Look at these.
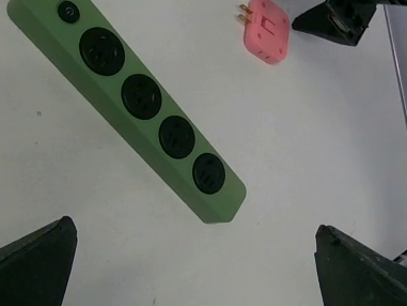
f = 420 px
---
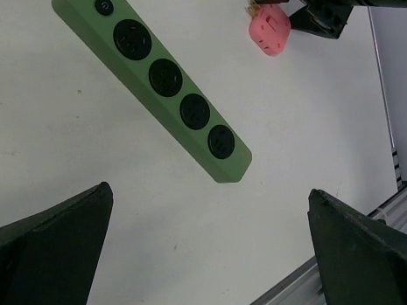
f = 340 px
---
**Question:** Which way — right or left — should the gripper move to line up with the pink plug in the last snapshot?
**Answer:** right

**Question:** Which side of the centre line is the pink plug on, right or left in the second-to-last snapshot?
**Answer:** right

